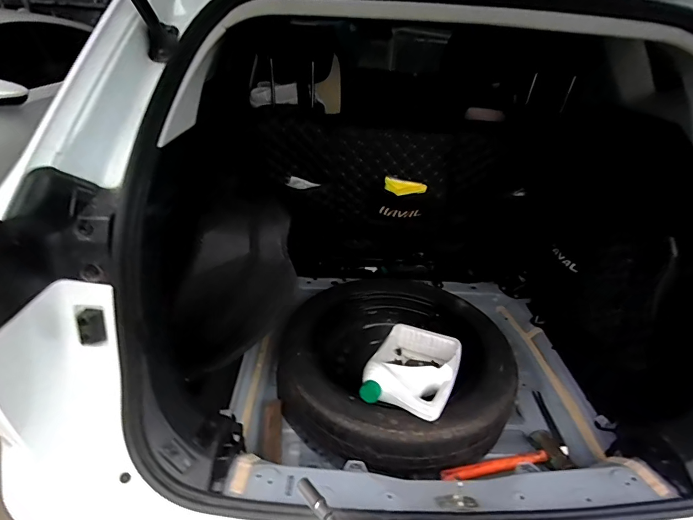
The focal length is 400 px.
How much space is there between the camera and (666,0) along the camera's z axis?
2.493 ft

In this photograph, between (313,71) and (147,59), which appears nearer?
(147,59)

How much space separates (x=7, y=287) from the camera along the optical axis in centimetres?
58.3

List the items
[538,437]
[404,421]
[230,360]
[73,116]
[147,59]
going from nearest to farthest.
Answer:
[73,116] → [147,59] → [230,360] → [404,421] → [538,437]

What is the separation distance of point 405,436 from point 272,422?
0.344 m

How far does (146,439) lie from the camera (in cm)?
68.2

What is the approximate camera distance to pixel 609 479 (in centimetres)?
77.2

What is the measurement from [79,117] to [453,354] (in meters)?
0.969

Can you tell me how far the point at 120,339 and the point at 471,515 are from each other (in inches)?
25.34

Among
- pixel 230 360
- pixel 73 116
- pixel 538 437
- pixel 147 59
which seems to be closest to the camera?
pixel 73 116

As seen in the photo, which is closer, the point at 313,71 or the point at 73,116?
the point at 73,116

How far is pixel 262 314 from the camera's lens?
836mm

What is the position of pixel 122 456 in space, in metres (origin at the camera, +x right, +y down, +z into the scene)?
(-0.383, 0.336, 0.695)

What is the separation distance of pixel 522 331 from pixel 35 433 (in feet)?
4.480

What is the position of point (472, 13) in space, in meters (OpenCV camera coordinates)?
(0.222, -0.432, 0.707)

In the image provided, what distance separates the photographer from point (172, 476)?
684 mm

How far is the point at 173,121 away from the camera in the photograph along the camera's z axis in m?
0.651

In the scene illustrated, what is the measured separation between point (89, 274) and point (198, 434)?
1.104ft

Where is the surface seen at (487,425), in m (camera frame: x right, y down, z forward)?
(0.328, 0.385, 0.925)

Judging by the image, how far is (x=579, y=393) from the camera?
3.728 ft

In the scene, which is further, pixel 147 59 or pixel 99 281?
pixel 147 59

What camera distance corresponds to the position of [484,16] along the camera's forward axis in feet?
2.334

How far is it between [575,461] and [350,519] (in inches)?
26.48
